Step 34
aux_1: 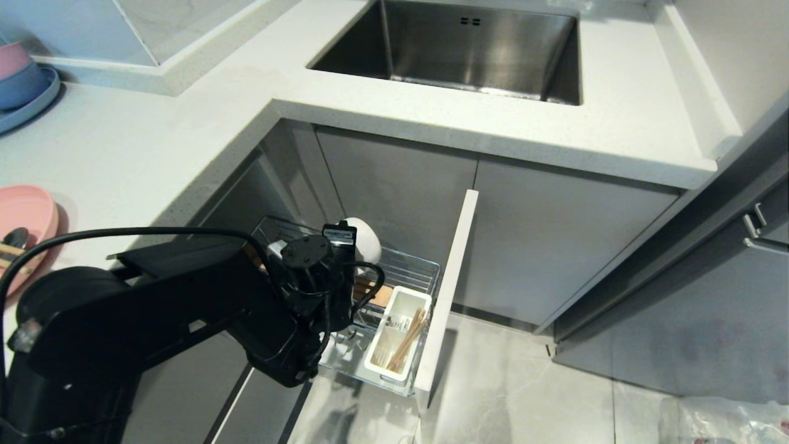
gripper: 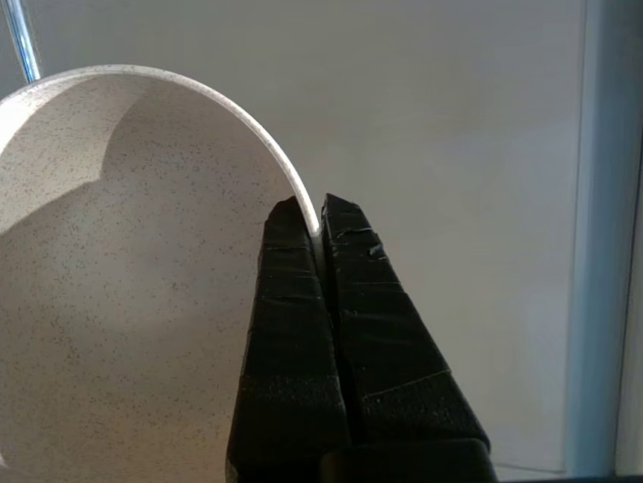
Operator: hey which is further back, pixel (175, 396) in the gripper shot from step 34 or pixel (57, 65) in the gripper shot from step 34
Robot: Pixel (57, 65) in the gripper shot from step 34
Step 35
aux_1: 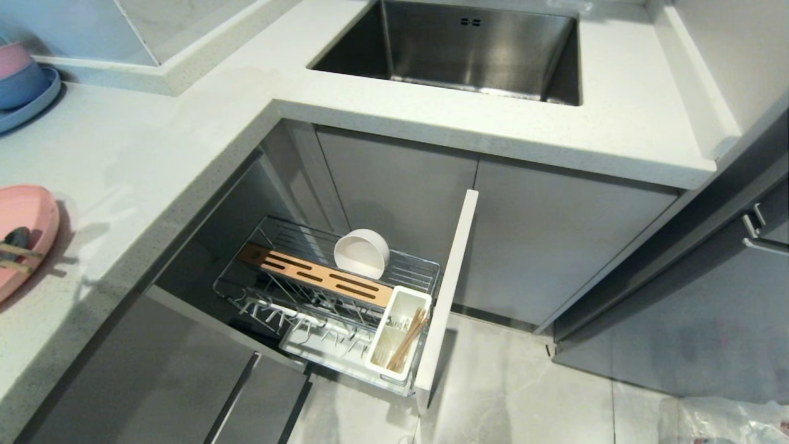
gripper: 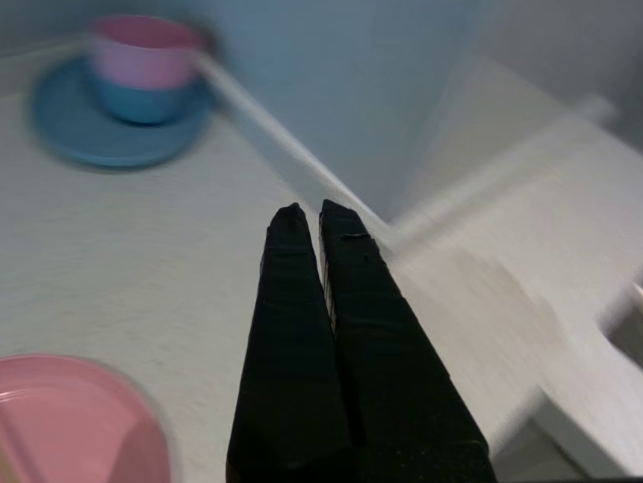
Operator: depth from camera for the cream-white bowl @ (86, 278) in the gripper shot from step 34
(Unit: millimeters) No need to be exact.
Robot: 173 millimetres
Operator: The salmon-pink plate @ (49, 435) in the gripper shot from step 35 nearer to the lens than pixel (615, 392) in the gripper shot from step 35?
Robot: Yes
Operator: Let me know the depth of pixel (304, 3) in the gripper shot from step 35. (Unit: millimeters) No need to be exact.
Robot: 438 millimetres
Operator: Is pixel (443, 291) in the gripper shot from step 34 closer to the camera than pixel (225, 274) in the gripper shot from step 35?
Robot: Yes
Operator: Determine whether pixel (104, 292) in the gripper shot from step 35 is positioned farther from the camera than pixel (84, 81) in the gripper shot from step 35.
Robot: No
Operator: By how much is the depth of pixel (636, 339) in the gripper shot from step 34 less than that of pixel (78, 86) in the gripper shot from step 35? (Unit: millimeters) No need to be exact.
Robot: 323 millimetres
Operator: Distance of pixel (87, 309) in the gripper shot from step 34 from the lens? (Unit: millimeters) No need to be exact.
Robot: 174 millimetres
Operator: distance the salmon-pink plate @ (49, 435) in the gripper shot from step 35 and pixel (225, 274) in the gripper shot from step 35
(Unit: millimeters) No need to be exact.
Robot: 194 millimetres
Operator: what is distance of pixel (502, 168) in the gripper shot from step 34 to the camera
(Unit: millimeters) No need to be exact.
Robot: 221 millimetres
